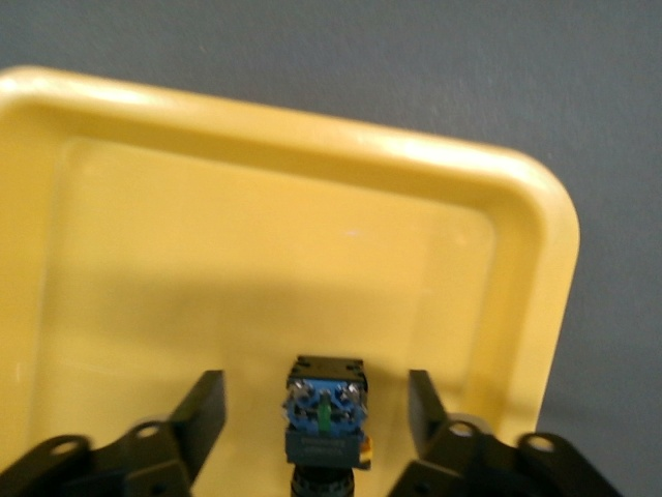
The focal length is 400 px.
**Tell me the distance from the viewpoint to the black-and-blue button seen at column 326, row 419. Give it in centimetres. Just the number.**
16

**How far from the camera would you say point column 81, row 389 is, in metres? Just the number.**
0.20

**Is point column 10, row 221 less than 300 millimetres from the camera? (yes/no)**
Yes

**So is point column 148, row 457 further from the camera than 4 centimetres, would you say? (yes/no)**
Yes

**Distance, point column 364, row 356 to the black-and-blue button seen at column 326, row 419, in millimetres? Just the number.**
40

